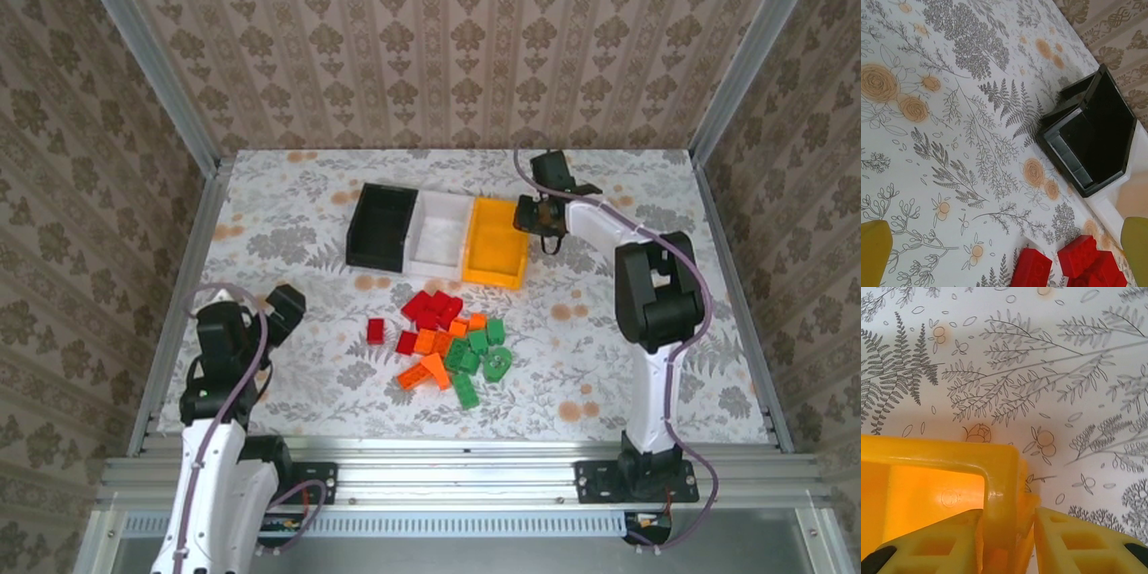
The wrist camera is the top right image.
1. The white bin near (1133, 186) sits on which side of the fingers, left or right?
right
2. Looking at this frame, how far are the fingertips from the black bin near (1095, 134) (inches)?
15.0 inches
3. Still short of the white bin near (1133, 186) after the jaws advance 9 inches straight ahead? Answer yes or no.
yes
